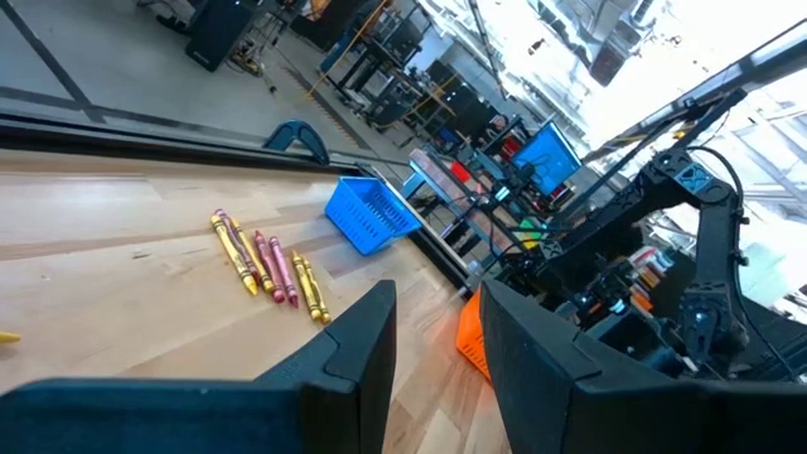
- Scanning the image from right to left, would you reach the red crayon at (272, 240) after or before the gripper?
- after
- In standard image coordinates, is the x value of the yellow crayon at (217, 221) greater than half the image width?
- no
